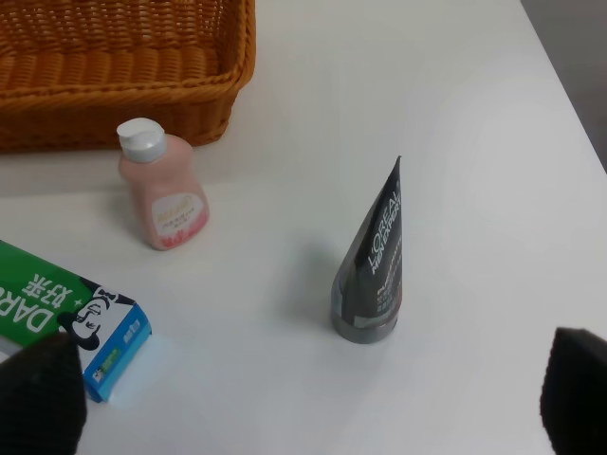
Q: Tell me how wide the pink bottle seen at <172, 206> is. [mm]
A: Looks like 44 mm.
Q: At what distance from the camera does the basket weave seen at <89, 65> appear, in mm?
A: Looks like 559 mm.
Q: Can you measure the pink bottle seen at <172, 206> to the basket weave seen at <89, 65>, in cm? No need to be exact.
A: Roughly 23 cm.
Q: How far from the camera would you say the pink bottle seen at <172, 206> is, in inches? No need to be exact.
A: The pink bottle seen at <172, 206> sits about 16 in away.
